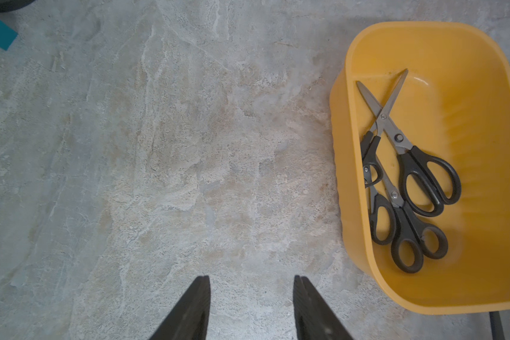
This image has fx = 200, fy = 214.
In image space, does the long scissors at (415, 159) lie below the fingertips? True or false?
false
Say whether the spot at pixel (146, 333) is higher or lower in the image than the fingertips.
lower
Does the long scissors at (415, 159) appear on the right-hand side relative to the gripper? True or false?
true
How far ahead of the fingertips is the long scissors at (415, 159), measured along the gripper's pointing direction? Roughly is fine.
6 inches
